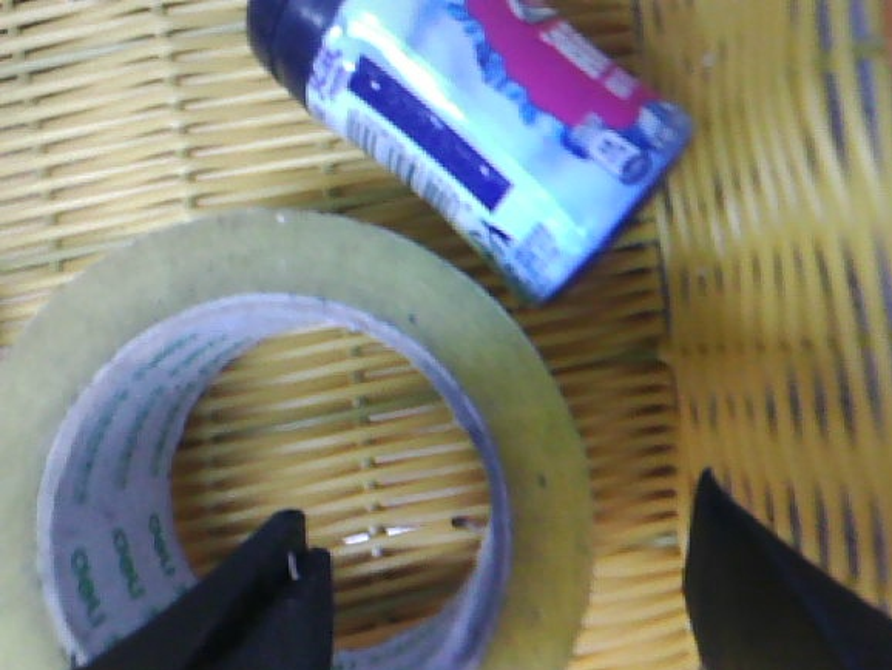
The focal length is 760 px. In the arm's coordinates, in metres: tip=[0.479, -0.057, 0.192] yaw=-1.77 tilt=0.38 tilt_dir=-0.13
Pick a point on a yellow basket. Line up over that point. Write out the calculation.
Yellow basket: pixel (780, 331)
Where the gripper would land: (510, 538)
Error right in the image: about 0.053 m
Error up in the image: about 0.036 m
Image right, in the arm's axes = (cos(yaw), sin(yaw)) = (cos(-1.77), sin(-1.77)) = (-0.198, -0.980)
Image up, in the arm's axes = (-sin(yaw), cos(yaw)) = (0.980, -0.198)
Move = error right * image right + error up * image up = 0.053 * (-0.198, -0.980) + 0.036 * (0.980, -0.198) = (0.025, -0.059) m
New position = tip + move = (0.479, -0.057) + (0.025, -0.059) = (0.504, -0.116) m
Distance to move = sqrt(0.025^2 + (-0.059)^2) = 0.064 m
Already lined up (within 0.02 m)? 0.064 >= 0.02, so no
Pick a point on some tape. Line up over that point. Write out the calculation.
Tape: pixel (104, 377)
Where the gripper would land: (510, 538)
Error right in the image: about -0.069 m
Error up in the image: about 0.030 m
Image right, in the arm's axes = (cos(yaw), sin(yaw)) = (cos(-1.77), sin(-1.77)) = (-0.198, -0.980)
Image up, in the arm's axes = (-sin(yaw), cos(yaw)) = (0.980, -0.198)
Move = error right * image right + error up * image up = -0.069 * (-0.198, -0.980) + 0.030 * (0.980, -0.198) = (0.043, 0.062) m
New position = tip + move = (0.479, -0.057) + (0.043, 0.062) = (0.522, 0.005) m
Distance to move = sqrt(0.043^2 + 0.062^2) = 0.075 m
Already lined up (within 0.02 m)? 0.075 >= 0.02, so no
